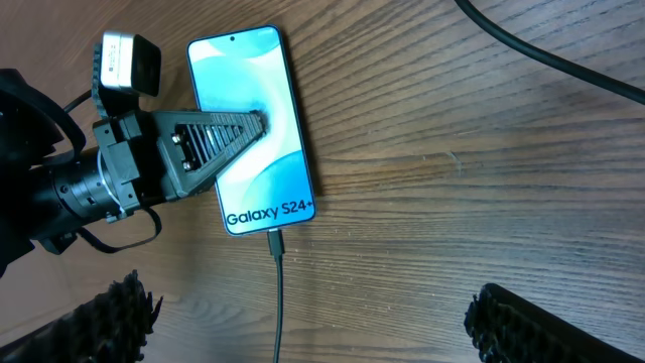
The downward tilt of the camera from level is 54°.
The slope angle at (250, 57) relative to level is 28°.
